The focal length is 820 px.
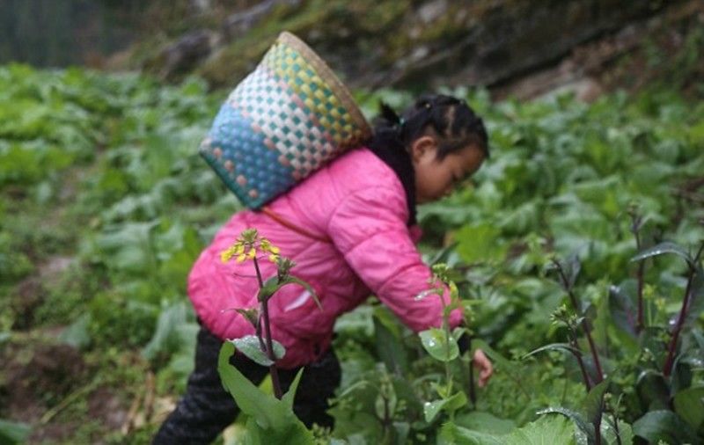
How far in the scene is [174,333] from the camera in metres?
3.58

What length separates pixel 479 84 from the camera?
839 centimetres

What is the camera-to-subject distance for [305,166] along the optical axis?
8.36 ft

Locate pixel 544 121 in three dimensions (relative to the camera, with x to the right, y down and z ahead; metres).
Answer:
(1.39, -0.73, 5.96)

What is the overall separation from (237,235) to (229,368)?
1141 mm

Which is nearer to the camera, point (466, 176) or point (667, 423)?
point (667, 423)

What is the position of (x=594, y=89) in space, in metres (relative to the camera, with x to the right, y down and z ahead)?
(2.33, -1.28, 7.94)

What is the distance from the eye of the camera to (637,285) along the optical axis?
2588 mm

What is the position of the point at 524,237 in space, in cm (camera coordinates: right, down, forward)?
(92, 8, 443)

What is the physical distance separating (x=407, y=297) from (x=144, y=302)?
6.72ft

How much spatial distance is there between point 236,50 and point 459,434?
9.77 m

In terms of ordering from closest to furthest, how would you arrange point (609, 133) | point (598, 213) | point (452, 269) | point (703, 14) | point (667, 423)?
point (667, 423), point (452, 269), point (598, 213), point (609, 133), point (703, 14)

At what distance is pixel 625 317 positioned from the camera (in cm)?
247

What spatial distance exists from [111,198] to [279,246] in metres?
3.55

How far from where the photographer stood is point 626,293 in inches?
99.0

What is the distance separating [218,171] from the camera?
258 centimetres

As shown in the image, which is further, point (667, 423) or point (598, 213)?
point (598, 213)

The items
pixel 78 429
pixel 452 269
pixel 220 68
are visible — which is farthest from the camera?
pixel 220 68

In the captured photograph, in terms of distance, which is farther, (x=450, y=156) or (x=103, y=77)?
(x=103, y=77)

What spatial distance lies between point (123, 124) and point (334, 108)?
573cm

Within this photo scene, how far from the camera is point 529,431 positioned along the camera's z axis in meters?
1.62

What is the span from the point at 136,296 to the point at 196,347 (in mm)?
1378

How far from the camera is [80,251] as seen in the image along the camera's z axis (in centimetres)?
483
